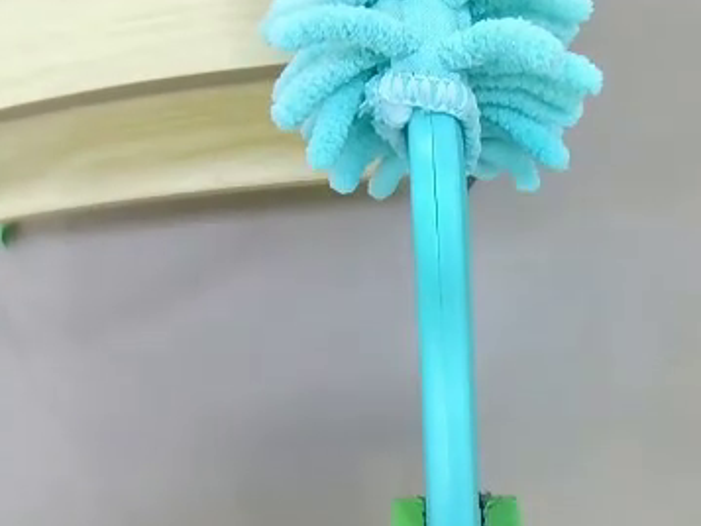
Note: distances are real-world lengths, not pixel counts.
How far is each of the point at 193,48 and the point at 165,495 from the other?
42.4 centimetres

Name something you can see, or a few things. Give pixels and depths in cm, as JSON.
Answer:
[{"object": "shelf", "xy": [52, 28], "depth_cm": 21.8}, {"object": "teal duster", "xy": [427, 28], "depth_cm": 12.2}, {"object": "brown tabletop", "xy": [189, 479], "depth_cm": 54.1}]

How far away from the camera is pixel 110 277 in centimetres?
55.7

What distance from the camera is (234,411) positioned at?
0.54 m

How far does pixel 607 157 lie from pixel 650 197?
0.05m

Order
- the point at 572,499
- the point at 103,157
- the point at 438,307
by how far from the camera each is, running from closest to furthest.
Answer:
the point at 438,307, the point at 103,157, the point at 572,499

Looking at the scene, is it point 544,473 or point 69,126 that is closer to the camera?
point 69,126

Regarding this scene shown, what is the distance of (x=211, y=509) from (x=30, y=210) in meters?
0.28

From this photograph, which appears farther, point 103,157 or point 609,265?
point 609,265

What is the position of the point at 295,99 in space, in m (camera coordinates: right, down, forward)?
(-0.011, -0.031, 0.131)

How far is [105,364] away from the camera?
1.807ft

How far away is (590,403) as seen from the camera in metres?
0.54

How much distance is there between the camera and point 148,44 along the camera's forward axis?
21.5 cm

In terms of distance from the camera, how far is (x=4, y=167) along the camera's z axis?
400 millimetres

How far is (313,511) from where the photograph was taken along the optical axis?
536 millimetres

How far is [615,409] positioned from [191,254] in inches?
14.20

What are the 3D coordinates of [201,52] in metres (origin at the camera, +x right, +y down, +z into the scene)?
(-0.047, -0.066, 0.214)

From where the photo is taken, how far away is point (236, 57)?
0.21 m
